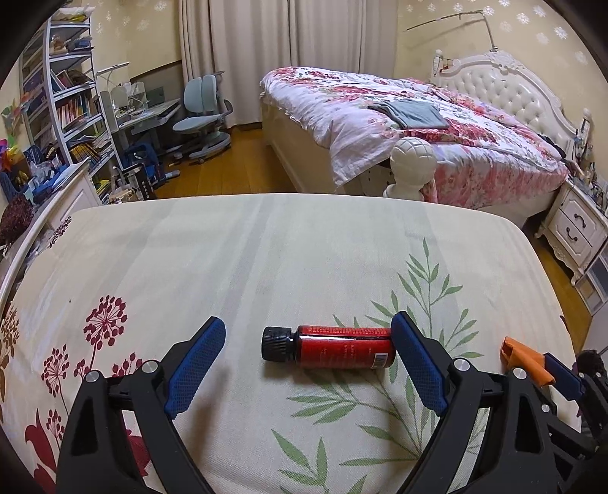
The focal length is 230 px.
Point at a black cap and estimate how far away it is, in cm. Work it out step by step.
Position in the image: (277, 342)
Edge pixels: (261, 344), (293, 344)
Span in the image = 293 - 261 = 32 px
Actual span: about 1.7 cm
Depth = focal length * actual span / span in the image = 230 * 1.7 / 32 = 12.2 cm
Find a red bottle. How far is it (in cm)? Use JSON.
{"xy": [313, 345], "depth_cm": 11.1}
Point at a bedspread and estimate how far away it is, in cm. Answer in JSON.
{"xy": [125, 282], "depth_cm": 16.5}
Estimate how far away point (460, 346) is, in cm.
12.3
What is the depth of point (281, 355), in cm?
11.5
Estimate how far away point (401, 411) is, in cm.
10.0
